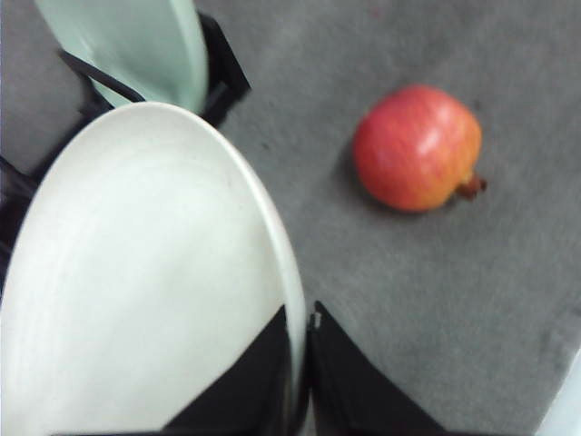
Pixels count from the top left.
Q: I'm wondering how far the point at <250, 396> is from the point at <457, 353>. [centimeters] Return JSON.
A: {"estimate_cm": 21.5}
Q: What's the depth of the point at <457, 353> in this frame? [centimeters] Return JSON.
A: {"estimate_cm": 25.8}
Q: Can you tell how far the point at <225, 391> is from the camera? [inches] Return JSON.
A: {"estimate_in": 3.1}
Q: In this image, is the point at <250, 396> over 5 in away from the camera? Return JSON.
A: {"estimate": false}
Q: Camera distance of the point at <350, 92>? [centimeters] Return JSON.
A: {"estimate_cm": 34.7}
